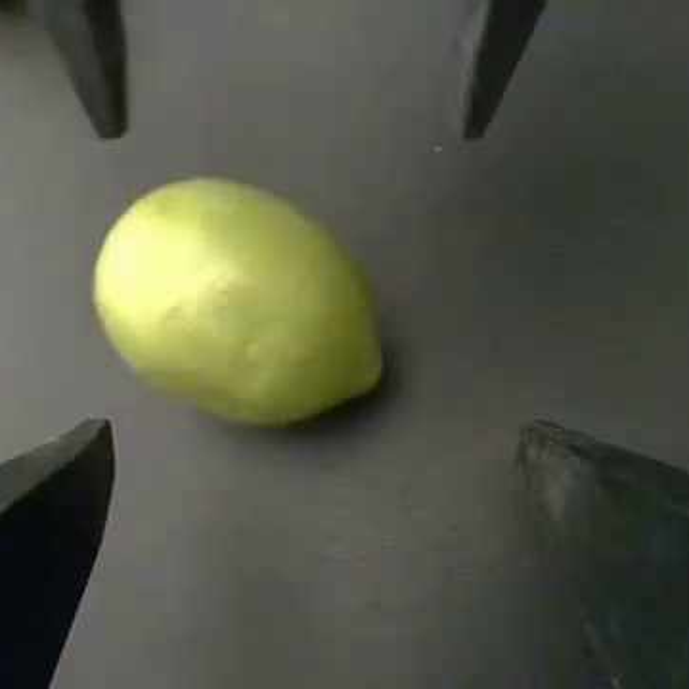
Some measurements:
Input: Teleop here, how wide is the green lime so I can set the jaws?
[A] 4.5 cm
[B] 2.1 cm
[C] 9.8 cm
Output: A
Input: Guess the length of the green lime.
[A] 6.4 cm
[B] 12.4 cm
[C] 3.3 cm
[D] 1.7 cm
Output: A
Input: I want to know how far the green lime is from the camera.
[A] 11.7 cm
[B] 19.4 cm
[C] 7.1 cm
Output: A
